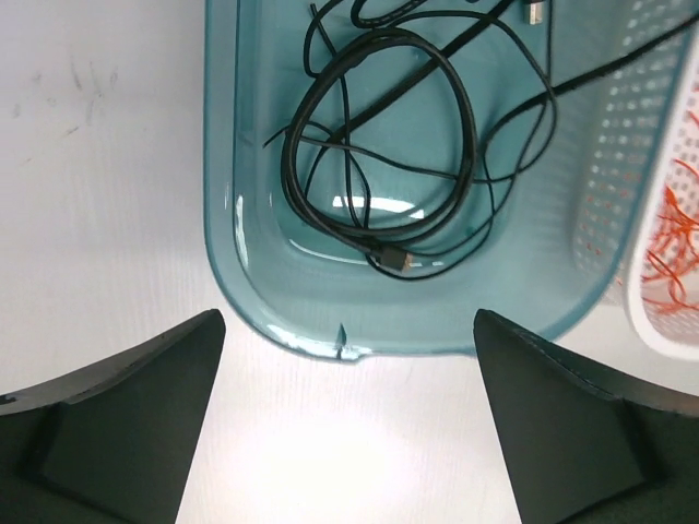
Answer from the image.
depth of the surface at (617, 294) ... 28.5 centimetres
the surface at (30, 187) rearward offset from the surface at (661, 491) ... 19.5 centimetres
Euclidean distance the surface at (661, 491) to the surface at (462, 75) ... 28.7 centimetres
viewer distance to the surface at (22, 116) ... 24.7 centimetres
depth at the surface at (431, 175) ... 31.1 centimetres
sensor-to-surface at (189, 215) distance ... 28.2 centimetres
depth to the surface at (462, 75) ... 29.4 centimetres
